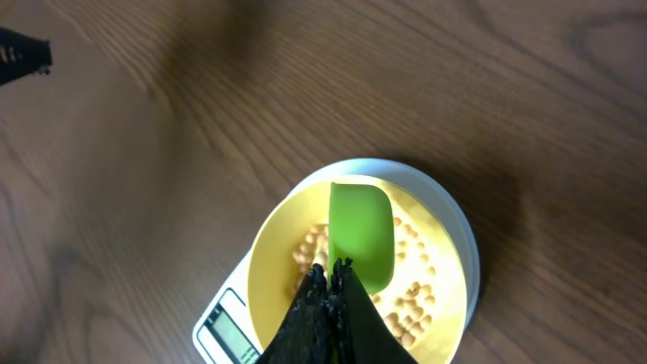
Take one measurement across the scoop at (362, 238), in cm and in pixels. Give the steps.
True size ≈ 2.3 cm
Opposite edges: (329, 238), (393, 239)
Size in the image = sqrt((393 - 329)^2 + (239 - 238)^2) = 64 px
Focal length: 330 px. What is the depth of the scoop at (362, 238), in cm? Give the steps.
Distance from the camera = focal length * true size / size in the image = 330 * 2.3 / 64 = 11.9 cm
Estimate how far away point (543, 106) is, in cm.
23.8
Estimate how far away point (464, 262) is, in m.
0.20
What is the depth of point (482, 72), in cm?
25.9
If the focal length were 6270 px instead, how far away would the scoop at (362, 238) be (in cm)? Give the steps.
Distance from the camera = focal length * true size / size in the image = 6270 * 2.3 / 64 = 225.3 cm
